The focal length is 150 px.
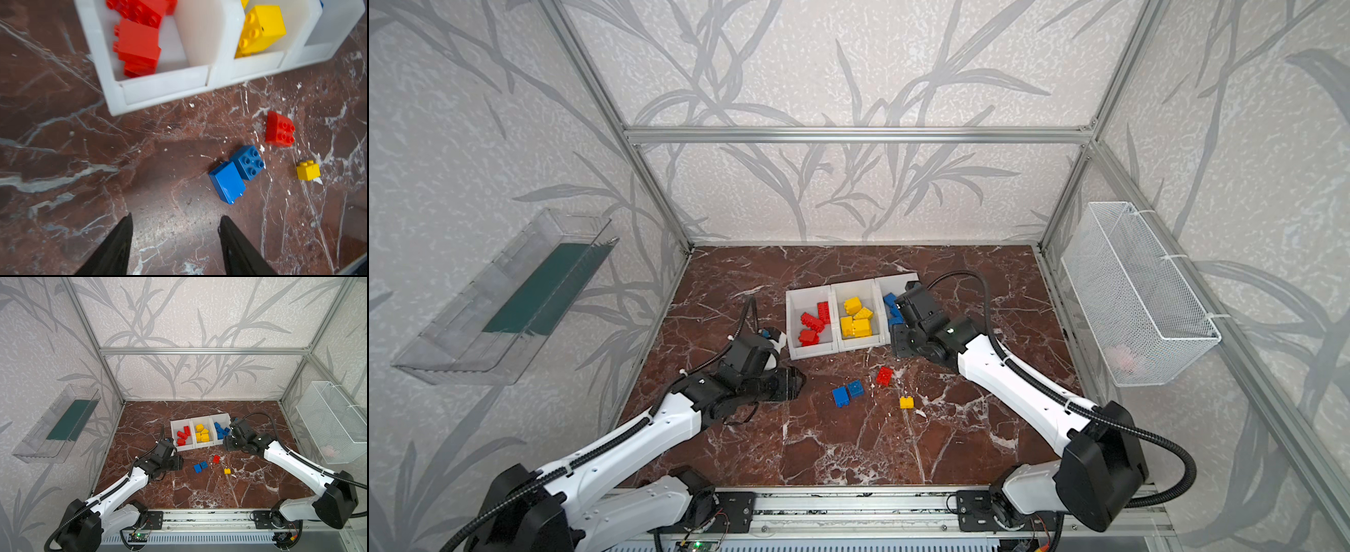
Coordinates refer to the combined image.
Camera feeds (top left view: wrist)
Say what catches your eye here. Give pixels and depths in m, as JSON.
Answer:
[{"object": "containers", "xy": [164, 87], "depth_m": 0.149}, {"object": "blue bricks", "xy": [228, 182], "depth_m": 0.195}]

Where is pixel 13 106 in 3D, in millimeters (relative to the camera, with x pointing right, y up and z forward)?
(-156, 26, 134)

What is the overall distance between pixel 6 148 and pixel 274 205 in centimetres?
32.6

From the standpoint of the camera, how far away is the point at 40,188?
137mm

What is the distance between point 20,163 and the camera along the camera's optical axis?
5.22 inches

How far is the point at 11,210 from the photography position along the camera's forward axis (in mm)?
128

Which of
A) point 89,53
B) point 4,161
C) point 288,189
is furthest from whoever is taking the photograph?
point 288,189

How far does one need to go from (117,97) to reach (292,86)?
295 millimetres

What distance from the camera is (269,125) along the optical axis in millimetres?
245

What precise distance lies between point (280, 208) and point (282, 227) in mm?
27

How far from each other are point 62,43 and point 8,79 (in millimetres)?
57

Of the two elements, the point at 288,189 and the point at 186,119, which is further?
the point at 288,189

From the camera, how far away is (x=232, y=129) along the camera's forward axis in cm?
22.3

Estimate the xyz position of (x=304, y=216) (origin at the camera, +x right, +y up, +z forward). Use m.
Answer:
(0.197, -0.120, 0.263)

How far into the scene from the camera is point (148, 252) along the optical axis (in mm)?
167

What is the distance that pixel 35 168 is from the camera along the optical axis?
0.136m

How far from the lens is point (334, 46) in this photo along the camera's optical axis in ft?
0.854
